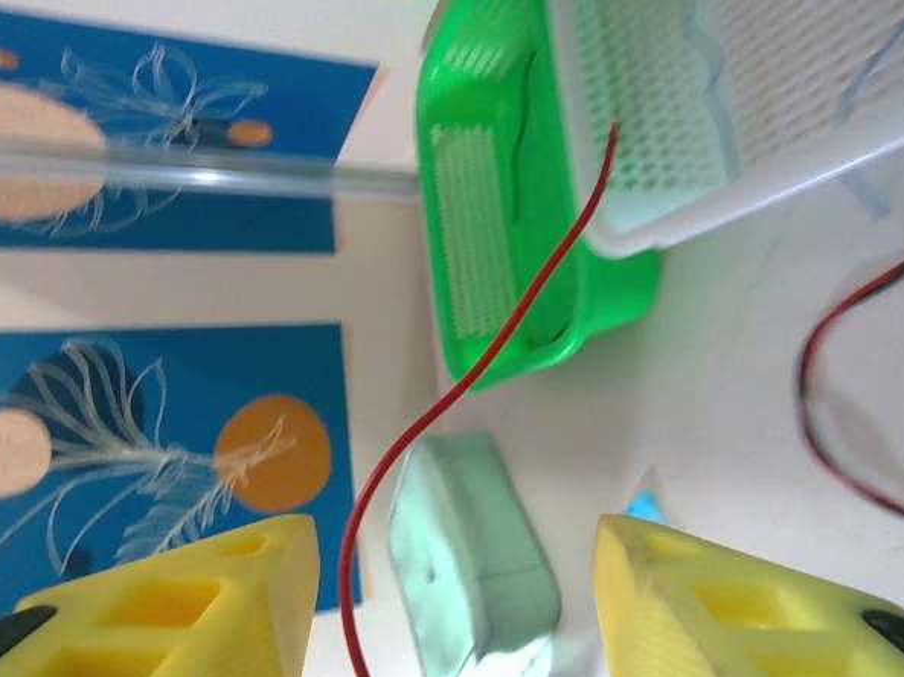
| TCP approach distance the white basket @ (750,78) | 343 millimeters |
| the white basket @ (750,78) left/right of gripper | right |
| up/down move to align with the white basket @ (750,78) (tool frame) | 45 millimeters up |
